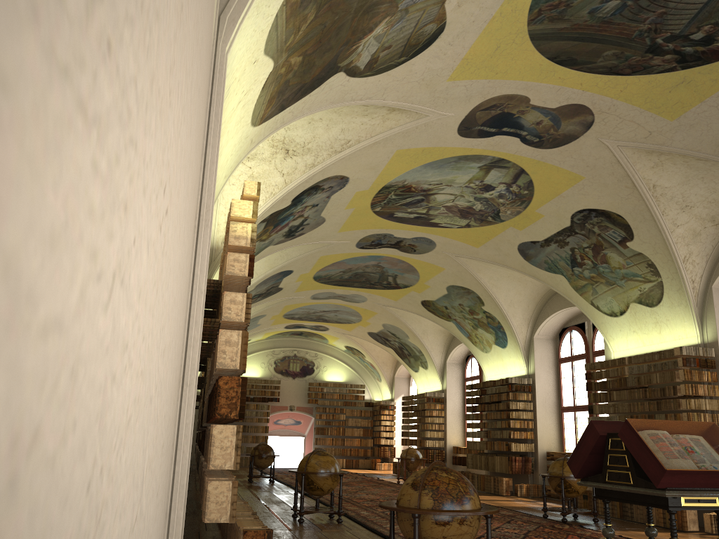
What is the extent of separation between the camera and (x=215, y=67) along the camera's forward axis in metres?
4.18

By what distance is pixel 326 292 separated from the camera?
25.5 m

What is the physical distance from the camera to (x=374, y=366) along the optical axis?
3659 cm

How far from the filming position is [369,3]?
673cm

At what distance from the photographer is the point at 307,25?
607cm

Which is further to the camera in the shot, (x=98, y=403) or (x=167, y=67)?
(x=167, y=67)

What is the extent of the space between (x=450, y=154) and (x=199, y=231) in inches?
385

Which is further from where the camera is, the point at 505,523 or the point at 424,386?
the point at 424,386

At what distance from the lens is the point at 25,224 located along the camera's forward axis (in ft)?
1.16

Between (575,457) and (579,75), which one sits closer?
(575,457)

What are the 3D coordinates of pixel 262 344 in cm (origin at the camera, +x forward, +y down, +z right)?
(3694, 370, -573)

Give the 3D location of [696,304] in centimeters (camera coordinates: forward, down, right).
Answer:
(1428, 53, 774)

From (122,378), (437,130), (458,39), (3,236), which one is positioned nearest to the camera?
(3,236)

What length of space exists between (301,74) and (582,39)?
4648mm

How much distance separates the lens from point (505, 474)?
2245 centimetres

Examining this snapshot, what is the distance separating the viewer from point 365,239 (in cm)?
1855

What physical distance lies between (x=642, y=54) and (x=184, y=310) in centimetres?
887

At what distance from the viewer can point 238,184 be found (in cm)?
1139

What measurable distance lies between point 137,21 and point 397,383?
36210 mm

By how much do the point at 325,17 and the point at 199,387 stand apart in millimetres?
13505

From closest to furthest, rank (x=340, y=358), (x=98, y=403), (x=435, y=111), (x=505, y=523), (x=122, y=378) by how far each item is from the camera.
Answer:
(x=98, y=403) < (x=122, y=378) < (x=435, y=111) < (x=505, y=523) < (x=340, y=358)

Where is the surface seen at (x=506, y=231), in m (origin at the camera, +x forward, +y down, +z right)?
(16.75, -1.35, 3.96)

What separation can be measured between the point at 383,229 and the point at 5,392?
688 inches
